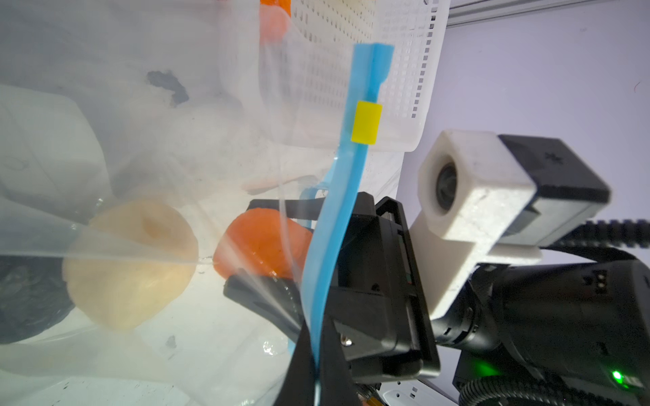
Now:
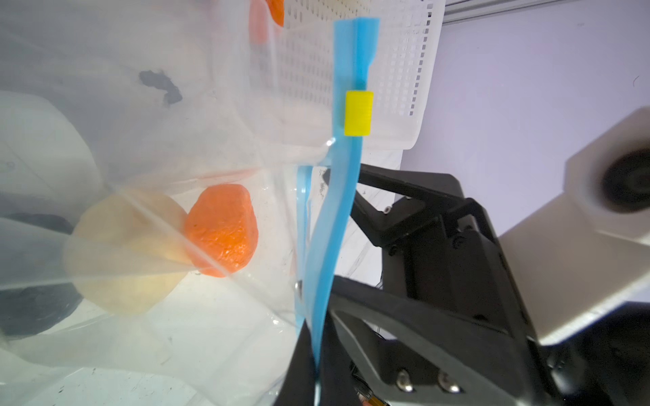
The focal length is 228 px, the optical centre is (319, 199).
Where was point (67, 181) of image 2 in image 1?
[76, 179]
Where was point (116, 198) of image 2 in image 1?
[124, 197]
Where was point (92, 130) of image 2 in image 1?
[101, 130]
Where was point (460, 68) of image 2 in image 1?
[462, 71]
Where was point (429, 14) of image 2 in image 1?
[432, 18]
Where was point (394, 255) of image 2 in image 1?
moved
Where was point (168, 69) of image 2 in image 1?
[176, 70]
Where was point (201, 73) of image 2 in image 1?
[208, 74]
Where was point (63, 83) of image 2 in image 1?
[74, 83]
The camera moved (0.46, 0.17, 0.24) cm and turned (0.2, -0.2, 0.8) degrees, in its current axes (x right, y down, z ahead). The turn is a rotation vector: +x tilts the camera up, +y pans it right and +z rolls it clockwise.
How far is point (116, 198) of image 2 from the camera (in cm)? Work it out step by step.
Same point in image 1: (124, 197)
Lens distortion: small
Corrected for the turn = (124, 197) rotated by (-0.2, 0.2, -0.8) degrees = (125, 201)
Disparity in x = 125 − 116 = 9 px, too small to triangulate
Depth ≈ 18.2 cm
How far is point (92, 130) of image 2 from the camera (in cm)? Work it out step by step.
Same point in image 1: (101, 130)
Lens distortion: small
Corrected for the turn = (101, 130) rotated by (-0.2, 0.2, -0.8) degrees = (102, 134)
Disparity in x = 102 − 92 = 10 px
Pixels from centre = 102 − 319 = -217 px
Depth = (focal length × move right − pixels from centre × move ahead) / disparity = (228 × 0.46 − (-217) × 0.24) / 10 = (104.88 − (-52.08)) / 10 = 156.96 / 10 = 15.7 cm
